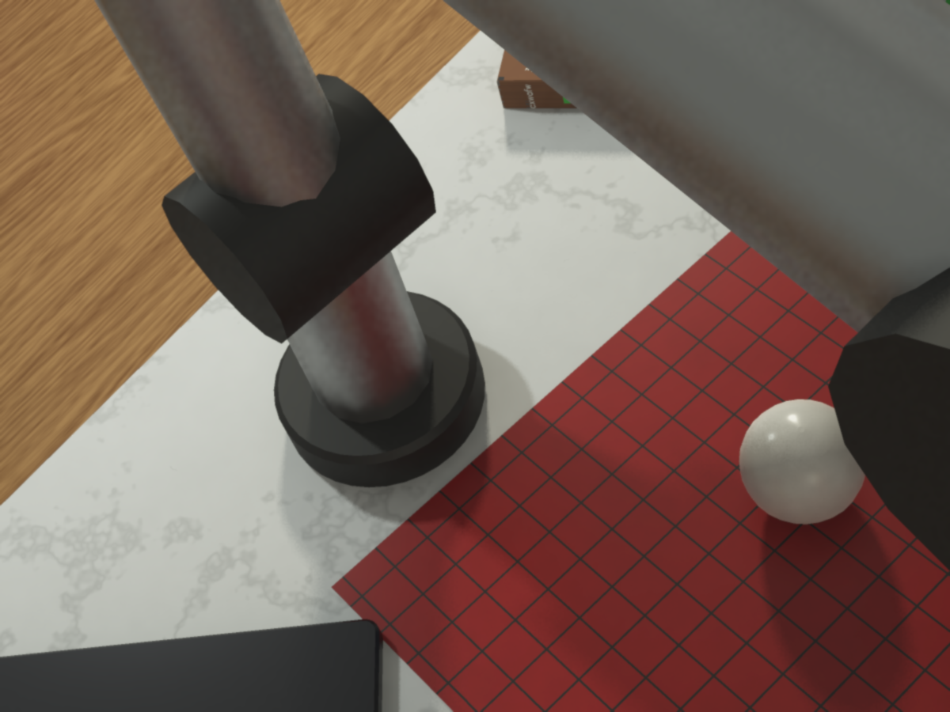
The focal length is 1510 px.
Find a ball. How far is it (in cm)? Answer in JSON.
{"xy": [799, 463], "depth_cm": 79.2}
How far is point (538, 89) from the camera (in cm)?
104.4
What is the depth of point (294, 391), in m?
0.919
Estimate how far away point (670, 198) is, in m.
0.992
